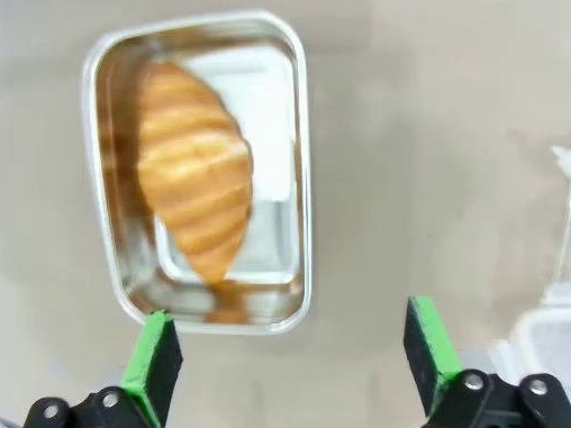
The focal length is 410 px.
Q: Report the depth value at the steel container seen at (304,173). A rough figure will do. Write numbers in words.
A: Two hundred forty-eight millimetres
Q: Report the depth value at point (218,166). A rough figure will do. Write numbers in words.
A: Two hundred thirty-eight millimetres
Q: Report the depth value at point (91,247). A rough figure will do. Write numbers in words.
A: Three hundred nine millimetres
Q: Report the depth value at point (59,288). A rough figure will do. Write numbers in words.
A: Three hundred twenty-four millimetres
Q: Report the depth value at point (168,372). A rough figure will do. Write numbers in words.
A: One hundred nineteen millimetres
